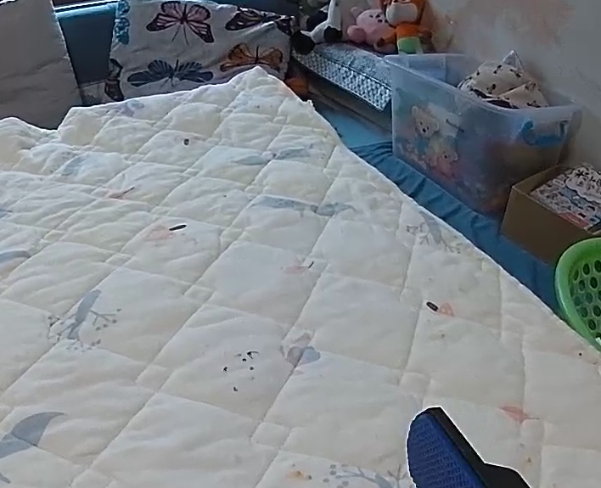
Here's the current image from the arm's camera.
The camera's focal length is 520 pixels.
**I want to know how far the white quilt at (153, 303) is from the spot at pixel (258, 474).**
~14.9 centimeters

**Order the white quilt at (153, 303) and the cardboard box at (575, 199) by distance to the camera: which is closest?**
The white quilt

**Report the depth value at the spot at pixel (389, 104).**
~138.3 centimeters

